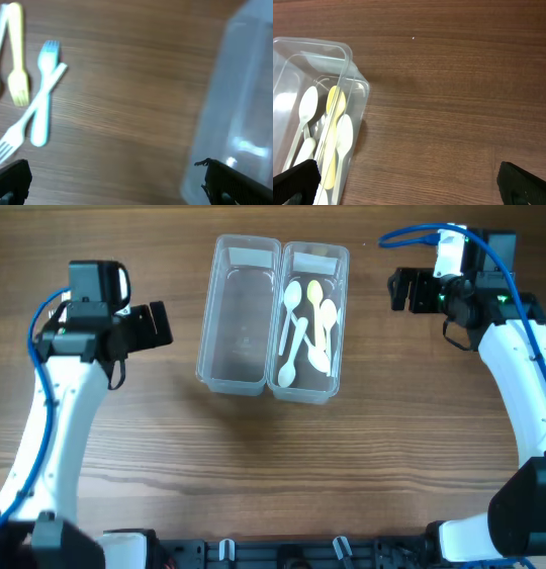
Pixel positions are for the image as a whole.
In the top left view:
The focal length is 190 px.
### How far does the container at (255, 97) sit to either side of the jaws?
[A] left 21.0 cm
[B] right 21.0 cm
[B]

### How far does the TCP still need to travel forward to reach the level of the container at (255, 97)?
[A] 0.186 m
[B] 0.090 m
[A]

